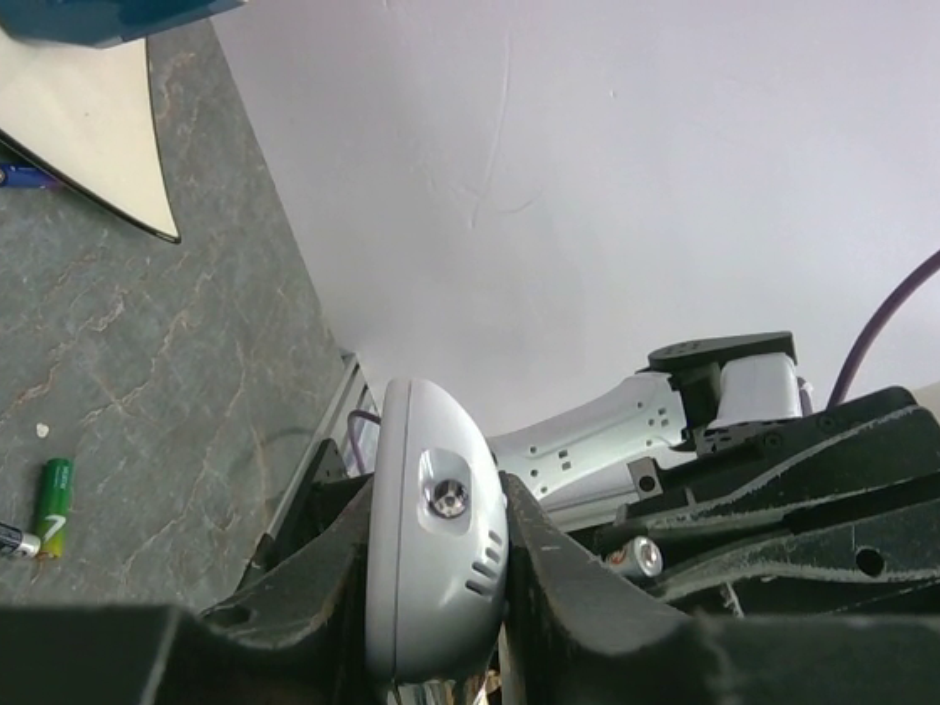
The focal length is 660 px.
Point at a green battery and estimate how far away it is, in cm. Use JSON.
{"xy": [54, 494], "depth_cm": 27.4}
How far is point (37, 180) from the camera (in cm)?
31.4
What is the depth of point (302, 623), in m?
0.072
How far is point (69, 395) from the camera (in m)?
0.309
